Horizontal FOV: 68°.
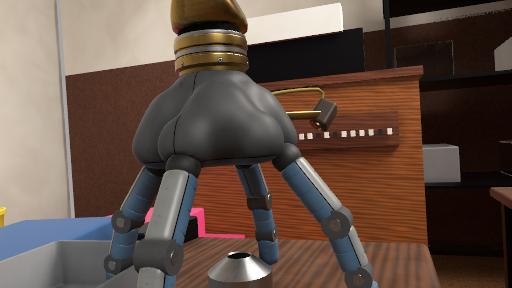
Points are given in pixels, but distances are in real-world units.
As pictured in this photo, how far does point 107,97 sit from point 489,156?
3349mm

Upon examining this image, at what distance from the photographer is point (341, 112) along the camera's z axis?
6.252 ft

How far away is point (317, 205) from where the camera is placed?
0.277 m

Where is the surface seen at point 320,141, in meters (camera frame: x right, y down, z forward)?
(0.322, -0.012, 1.905)

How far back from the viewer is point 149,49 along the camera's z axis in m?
3.600

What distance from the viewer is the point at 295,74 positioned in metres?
2.017

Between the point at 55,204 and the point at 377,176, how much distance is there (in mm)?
3398

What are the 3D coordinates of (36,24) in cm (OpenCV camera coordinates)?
(-220.2, -119.9, 382.8)

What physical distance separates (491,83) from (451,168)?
0.687 m

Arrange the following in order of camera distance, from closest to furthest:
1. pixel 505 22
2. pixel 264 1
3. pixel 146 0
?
1. pixel 505 22
2. pixel 264 1
3. pixel 146 0

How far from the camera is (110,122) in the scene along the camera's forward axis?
3776mm

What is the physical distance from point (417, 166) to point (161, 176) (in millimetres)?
1695

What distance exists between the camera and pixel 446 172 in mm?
2102

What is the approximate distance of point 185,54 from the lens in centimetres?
29.0

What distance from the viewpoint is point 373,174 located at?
1865mm

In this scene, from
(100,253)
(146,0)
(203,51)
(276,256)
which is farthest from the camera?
(146,0)

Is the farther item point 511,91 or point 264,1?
point 264,1

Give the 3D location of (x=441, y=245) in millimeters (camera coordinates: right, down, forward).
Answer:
(1367, 748, 2812)

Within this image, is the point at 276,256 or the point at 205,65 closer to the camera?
the point at 205,65

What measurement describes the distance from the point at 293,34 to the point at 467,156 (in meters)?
1.670

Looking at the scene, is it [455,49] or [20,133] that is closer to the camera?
[455,49]

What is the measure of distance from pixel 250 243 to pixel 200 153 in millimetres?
403

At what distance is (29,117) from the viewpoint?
369.8 centimetres
